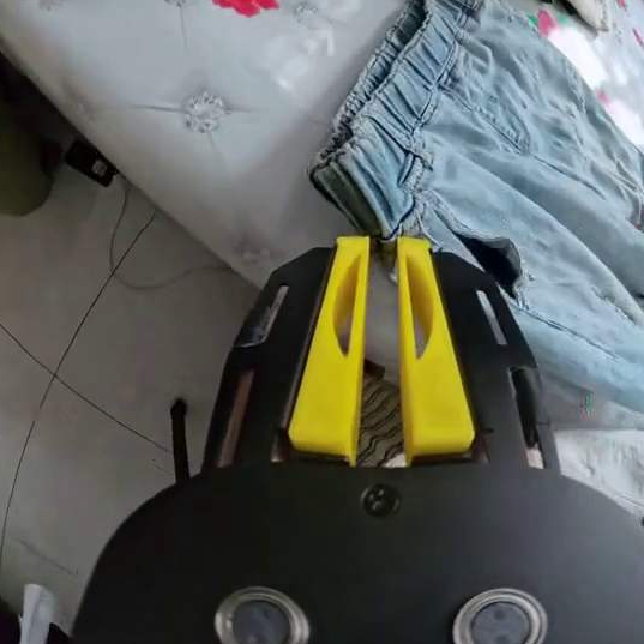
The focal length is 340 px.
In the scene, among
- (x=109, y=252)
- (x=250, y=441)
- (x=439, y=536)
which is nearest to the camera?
(x=439, y=536)

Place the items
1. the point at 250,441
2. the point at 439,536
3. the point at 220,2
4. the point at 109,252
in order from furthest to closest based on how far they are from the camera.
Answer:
the point at 109,252
the point at 220,2
the point at 250,441
the point at 439,536

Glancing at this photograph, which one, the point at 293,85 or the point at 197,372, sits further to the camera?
the point at 197,372

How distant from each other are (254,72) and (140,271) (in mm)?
941

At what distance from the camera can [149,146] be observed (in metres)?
0.23

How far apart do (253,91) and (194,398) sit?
1.02m

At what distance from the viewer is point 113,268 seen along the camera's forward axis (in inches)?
39.18

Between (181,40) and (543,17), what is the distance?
614 mm

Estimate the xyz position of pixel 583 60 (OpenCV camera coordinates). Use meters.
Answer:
(0.503, -0.493, 0.380)

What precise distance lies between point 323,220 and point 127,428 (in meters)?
1.10

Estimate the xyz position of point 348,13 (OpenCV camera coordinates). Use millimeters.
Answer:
(11, -305, 244)

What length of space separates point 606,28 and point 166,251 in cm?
140.1

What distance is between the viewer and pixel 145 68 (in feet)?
0.66

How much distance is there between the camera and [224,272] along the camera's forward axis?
1.06 metres

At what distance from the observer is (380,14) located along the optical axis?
254mm

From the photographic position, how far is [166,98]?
0.21 meters

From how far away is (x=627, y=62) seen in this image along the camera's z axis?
462 millimetres

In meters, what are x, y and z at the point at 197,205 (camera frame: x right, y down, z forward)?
(-0.103, -0.087, 0.253)

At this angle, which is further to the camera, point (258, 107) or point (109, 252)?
point (109, 252)

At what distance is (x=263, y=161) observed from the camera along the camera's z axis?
9.50 inches

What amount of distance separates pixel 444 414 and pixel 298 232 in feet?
0.71

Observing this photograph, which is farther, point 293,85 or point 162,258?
point 162,258

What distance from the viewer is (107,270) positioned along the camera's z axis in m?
0.99
